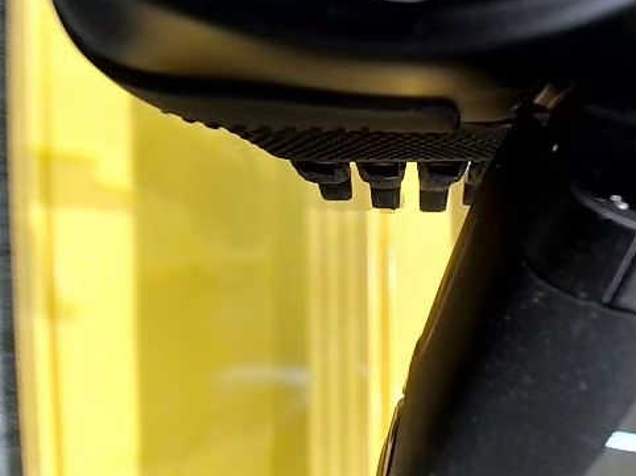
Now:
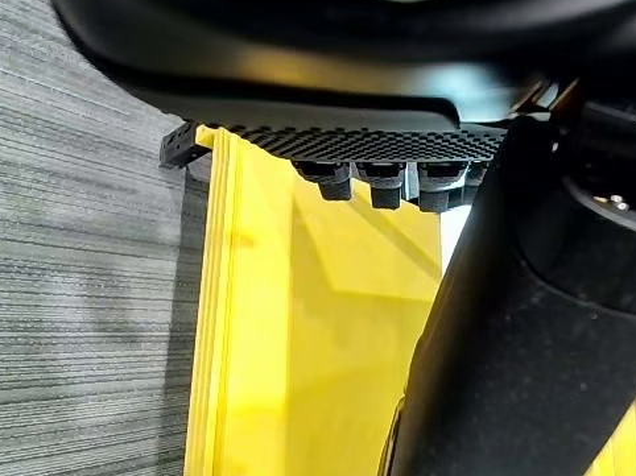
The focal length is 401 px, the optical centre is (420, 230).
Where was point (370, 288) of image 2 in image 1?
hidden
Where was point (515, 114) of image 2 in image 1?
on the gripper
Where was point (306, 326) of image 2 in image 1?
[160, 115]
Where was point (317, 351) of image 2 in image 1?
[175, 144]
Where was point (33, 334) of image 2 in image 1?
out of view
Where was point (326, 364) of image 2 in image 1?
[188, 161]
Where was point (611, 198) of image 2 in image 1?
on the gripper
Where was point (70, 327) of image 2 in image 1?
out of view
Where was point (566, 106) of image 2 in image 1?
on the gripper
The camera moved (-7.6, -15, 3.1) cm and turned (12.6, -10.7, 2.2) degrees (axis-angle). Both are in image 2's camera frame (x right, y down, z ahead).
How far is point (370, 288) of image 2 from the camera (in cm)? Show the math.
In image 1: hidden, so can't triangulate
Depth ≈ 66.8 cm
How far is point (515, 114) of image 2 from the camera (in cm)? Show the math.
In image 1: it moves with the camera, so can't triangulate
Depth ≈ 6.5 cm
